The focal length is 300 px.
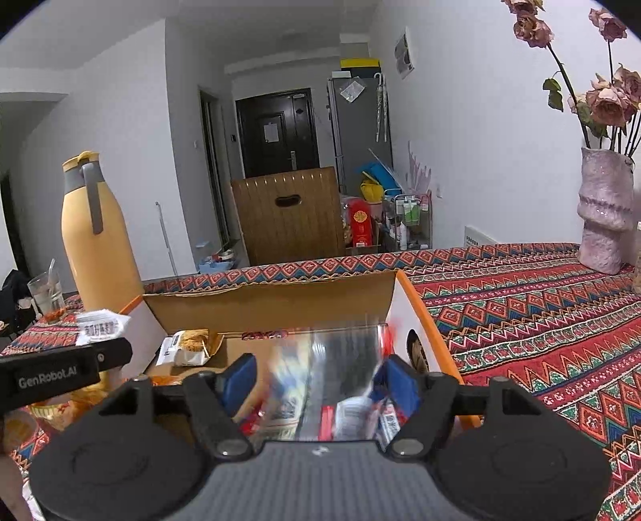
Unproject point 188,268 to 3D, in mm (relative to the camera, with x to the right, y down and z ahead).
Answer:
(-1270, -197, 2648)

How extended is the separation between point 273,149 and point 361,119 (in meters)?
2.109

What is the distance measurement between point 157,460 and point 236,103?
4964 mm

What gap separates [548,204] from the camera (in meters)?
0.697

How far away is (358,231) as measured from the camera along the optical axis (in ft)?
5.772

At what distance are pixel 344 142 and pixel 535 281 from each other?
8.561ft

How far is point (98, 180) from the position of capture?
401mm

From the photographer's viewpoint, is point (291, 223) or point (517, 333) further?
point (291, 223)

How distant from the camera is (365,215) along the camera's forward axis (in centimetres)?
177.4

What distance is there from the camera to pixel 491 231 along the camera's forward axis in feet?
3.608

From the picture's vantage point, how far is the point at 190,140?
2.517 metres

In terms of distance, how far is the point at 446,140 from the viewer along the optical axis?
1381 millimetres

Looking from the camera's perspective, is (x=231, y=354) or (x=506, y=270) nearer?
(x=231, y=354)

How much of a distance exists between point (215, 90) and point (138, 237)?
2.235 m

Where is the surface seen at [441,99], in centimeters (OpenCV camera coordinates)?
(65.0, -102.6, 128.3)

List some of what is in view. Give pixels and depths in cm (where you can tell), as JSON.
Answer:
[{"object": "small packet", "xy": [188, 346], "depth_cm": 29.5}, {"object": "silver snack bag", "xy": [341, 368]}, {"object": "vase", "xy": [604, 216]}]

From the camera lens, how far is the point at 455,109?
117.2 cm

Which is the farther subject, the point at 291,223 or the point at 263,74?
the point at 263,74
